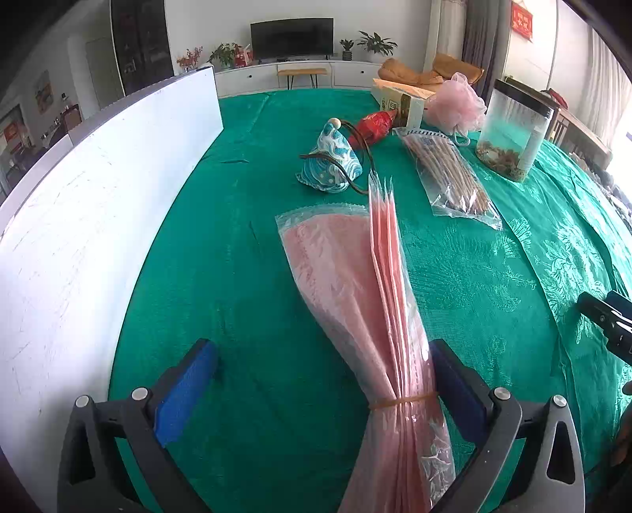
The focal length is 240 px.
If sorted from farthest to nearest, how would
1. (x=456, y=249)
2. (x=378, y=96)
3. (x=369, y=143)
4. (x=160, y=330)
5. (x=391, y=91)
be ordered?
(x=378, y=96), (x=391, y=91), (x=369, y=143), (x=456, y=249), (x=160, y=330)

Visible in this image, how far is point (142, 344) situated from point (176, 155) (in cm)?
16.4

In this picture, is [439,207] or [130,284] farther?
[439,207]

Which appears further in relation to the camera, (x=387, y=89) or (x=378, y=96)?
(x=378, y=96)

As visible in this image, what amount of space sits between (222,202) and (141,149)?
8.1 centimetres

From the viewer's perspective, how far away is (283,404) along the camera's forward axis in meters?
0.095

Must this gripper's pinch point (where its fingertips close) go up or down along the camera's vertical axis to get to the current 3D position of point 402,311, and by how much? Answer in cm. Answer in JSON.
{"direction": "up", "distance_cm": 1.8}

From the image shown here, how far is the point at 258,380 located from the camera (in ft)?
0.333

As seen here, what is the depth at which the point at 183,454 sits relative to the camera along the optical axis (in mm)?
76

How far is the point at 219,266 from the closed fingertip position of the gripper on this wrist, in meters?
0.072

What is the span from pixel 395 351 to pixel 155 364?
0.395 ft

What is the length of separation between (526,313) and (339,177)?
160 millimetres

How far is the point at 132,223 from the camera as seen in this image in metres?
0.127

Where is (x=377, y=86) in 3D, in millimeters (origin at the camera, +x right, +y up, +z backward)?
(107, 339, -342)

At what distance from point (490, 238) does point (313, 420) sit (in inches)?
6.91

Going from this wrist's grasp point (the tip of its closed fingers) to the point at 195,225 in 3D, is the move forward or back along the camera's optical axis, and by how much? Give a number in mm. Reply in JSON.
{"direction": "forward", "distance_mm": 31}

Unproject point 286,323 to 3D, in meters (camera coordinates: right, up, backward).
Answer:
(-0.017, -0.026, -0.119)

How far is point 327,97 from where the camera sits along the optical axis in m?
0.360

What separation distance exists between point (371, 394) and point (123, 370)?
0.436ft

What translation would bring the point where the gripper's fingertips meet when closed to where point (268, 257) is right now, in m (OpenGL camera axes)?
(-0.030, 0.043, -0.013)

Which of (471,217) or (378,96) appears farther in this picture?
(378,96)

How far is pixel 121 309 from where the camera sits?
114 mm

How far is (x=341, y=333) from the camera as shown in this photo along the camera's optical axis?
0.316 ft

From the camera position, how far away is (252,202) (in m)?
0.175

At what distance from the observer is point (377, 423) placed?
7.5 cm

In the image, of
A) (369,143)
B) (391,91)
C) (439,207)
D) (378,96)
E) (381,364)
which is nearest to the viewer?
(381,364)

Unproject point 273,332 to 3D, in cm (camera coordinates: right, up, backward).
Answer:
(-2.3, -3.0, -11.6)
